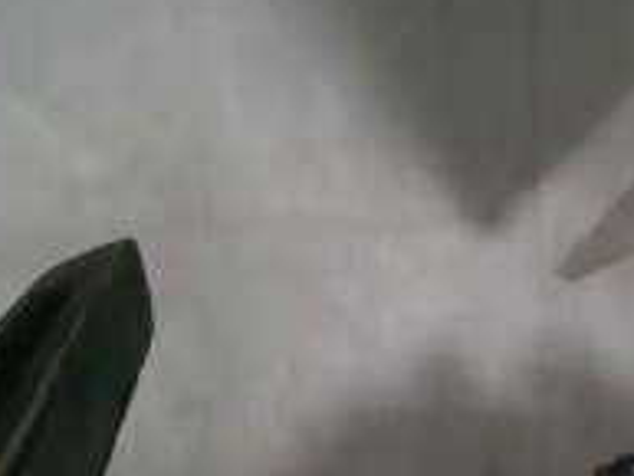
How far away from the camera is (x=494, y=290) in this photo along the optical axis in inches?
32.19

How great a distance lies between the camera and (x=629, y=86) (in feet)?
2.770

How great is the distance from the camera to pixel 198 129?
0.836 meters

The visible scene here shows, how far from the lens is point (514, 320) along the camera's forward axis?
813mm

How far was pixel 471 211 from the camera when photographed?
829 mm

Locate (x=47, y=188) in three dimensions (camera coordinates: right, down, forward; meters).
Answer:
(-0.194, -0.034, 0.828)

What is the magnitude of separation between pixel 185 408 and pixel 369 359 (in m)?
0.140

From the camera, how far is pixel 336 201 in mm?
829

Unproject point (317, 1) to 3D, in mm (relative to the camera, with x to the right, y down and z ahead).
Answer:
(3, -181, 849)

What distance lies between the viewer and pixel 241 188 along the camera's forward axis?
83.0 cm

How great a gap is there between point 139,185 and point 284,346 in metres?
0.160

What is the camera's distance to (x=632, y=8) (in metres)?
0.852

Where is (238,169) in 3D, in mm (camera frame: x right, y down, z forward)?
(-57, -51, 832)

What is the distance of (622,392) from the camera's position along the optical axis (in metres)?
0.802
